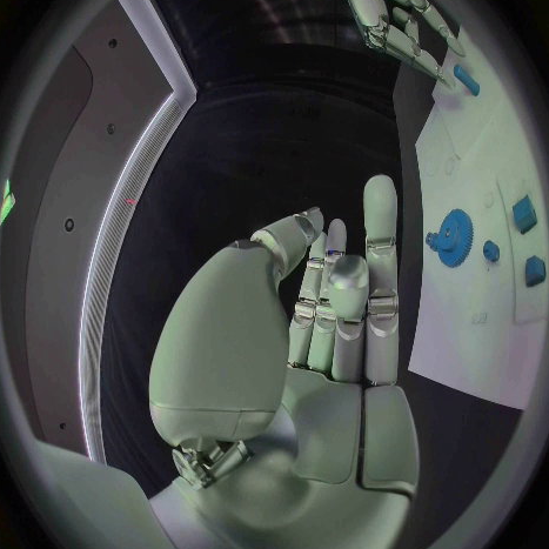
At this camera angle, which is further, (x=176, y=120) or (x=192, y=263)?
(x=176, y=120)

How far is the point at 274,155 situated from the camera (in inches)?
25.63

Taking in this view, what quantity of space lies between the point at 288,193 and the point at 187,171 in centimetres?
67.2

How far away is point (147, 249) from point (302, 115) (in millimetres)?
1073

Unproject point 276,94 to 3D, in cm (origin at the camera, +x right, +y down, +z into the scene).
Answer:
(1.3, -92.0, 76.7)

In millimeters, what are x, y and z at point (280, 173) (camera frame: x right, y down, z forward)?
(24, -343, 622)

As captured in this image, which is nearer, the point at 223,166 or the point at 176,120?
the point at 223,166

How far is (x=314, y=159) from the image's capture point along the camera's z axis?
1.947 ft

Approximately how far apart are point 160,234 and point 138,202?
0.520m

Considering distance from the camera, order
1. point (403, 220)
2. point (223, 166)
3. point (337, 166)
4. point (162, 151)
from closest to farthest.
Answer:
1. point (403, 220)
2. point (337, 166)
3. point (223, 166)
4. point (162, 151)

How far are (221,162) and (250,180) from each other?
0.774ft

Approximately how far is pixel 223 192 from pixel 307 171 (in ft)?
1.261

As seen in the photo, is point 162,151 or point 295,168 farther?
point 162,151

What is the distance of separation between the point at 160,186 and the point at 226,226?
2.302ft

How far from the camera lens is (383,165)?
54.4 centimetres

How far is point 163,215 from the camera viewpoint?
0.789m

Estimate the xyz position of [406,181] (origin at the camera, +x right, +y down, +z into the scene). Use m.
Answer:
(0.328, -0.186, 0.289)

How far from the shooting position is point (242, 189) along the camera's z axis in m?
0.658

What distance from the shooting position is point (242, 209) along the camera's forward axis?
25.08 inches

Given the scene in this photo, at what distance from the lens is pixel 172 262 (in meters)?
0.702

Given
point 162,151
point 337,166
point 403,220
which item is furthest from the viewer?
point 162,151

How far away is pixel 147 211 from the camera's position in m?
0.858

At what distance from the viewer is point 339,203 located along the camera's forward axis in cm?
55.2
